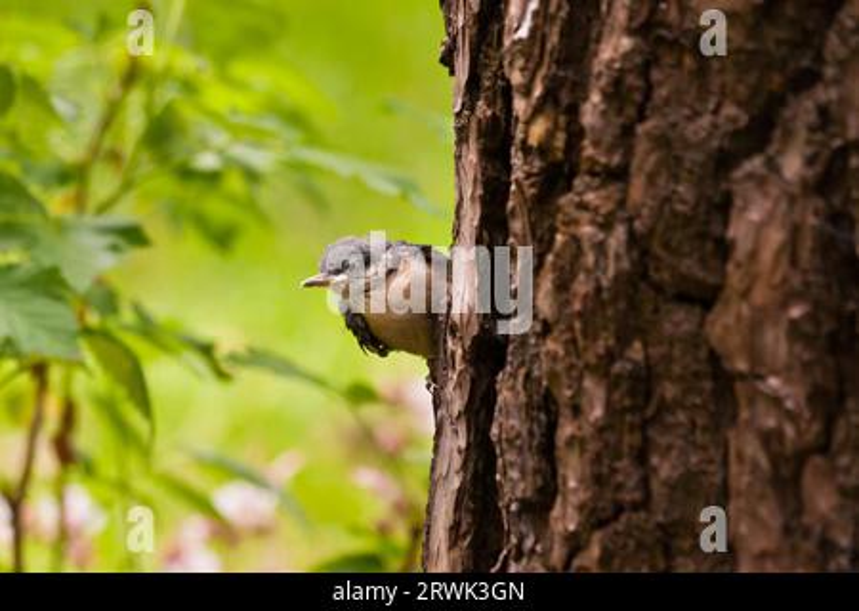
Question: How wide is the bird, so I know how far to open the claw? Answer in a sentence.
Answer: The real-world width of the bird is close to 2.0 inches.

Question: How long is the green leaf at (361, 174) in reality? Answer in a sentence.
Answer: The estimated length of the green leaf at (361, 174) is 3.3 inches.

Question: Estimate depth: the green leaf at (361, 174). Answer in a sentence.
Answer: The distance between the lens and the green leaf at (361, 174) is 45.2 inches.

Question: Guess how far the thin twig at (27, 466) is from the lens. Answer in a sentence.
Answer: The thin twig at (27, 466) sits 48.7 inches from the camera.

